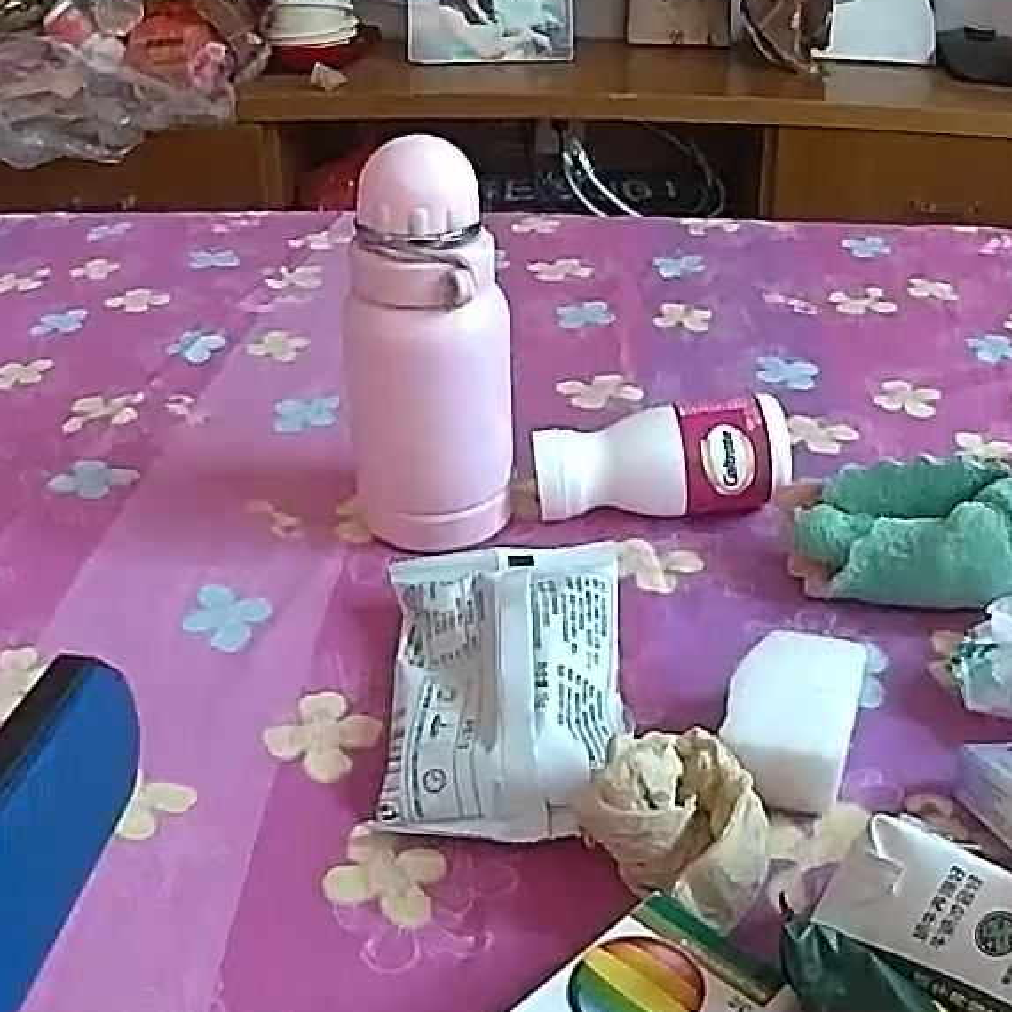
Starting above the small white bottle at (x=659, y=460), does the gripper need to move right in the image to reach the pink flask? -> no
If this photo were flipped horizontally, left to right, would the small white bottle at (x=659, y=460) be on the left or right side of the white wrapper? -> left
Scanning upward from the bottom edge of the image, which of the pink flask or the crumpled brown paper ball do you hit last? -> the pink flask
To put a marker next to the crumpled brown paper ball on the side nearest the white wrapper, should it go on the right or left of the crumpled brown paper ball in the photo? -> left
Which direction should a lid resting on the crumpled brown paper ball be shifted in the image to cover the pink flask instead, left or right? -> left
